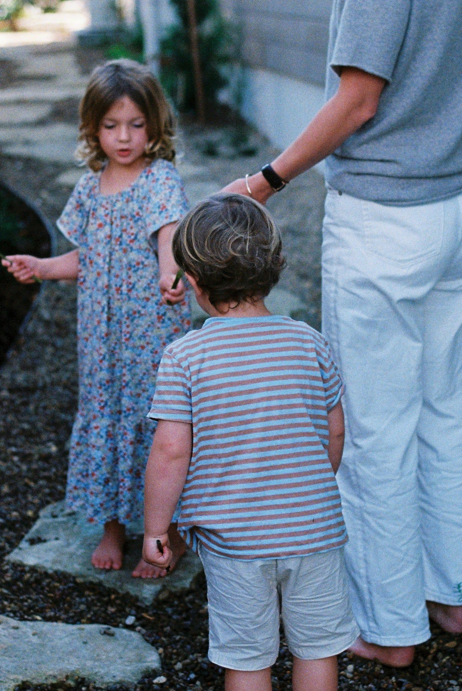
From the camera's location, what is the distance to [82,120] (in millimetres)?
2785

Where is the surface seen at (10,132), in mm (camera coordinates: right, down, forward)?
(-1593, -1539, 7748)

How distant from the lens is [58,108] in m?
8.63

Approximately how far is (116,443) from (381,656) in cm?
89

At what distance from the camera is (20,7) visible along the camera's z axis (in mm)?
16705

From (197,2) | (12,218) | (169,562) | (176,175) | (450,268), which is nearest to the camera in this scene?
(169,562)

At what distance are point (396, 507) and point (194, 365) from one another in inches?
28.8

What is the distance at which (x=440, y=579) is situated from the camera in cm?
260

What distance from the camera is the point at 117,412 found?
292 cm

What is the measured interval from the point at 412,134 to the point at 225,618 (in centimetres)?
102

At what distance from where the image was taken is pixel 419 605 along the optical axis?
2463 millimetres

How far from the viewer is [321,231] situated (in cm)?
563

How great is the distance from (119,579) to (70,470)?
1.05ft

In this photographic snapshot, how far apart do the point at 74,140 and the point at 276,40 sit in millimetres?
1565

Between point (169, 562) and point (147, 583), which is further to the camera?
point (147, 583)

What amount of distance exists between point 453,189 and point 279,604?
916 millimetres

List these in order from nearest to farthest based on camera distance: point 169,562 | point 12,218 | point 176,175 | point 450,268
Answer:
point 169,562 → point 450,268 → point 176,175 → point 12,218

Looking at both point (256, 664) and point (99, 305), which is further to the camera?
point (99, 305)

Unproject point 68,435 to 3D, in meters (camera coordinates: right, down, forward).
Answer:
(-0.56, 0.31, 3.77)

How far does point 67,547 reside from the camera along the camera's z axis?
3047mm

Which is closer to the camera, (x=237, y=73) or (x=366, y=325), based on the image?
(x=366, y=325)

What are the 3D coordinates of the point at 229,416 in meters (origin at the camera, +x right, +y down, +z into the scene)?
(0.00, 0.12, 1.89)

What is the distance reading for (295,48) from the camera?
6846mm
